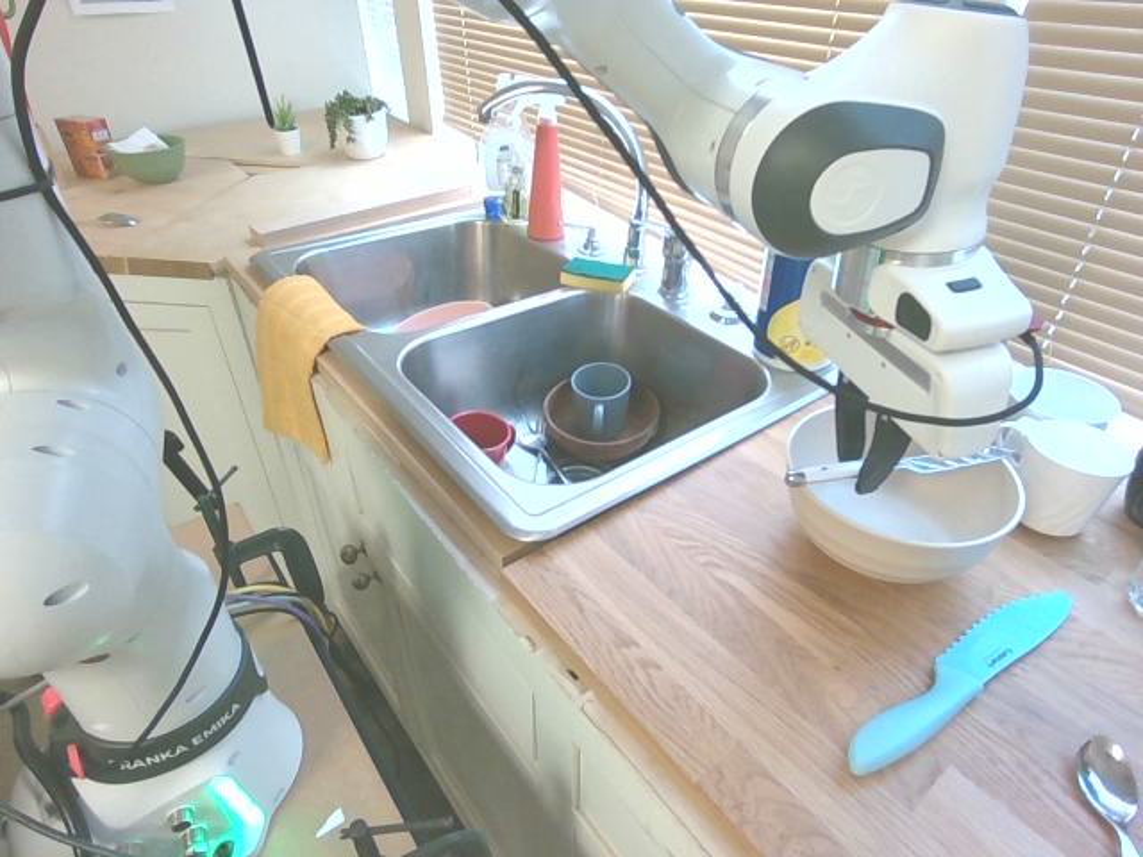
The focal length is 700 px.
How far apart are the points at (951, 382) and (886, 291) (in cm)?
6.9
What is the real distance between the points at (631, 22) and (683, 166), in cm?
9.4
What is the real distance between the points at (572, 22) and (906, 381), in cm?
30.8
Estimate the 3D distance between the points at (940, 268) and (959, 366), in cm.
6.3
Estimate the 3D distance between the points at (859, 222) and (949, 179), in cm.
6.6
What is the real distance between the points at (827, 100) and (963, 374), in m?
0.179
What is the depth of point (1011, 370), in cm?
42.3
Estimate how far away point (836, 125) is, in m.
0.357
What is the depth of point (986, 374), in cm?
42.0
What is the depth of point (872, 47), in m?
0.373
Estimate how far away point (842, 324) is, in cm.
53.7
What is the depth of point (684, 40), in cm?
42.9
